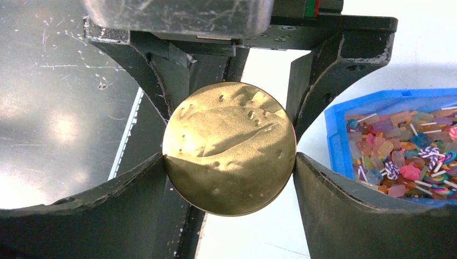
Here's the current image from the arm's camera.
Horizontal move in the image needed to bring the gold lid to the blue crate at column 387, row 102: right.
The answer for where the blue crate at column 387, row 102 is vertically in the image relative to the gold lid is up.
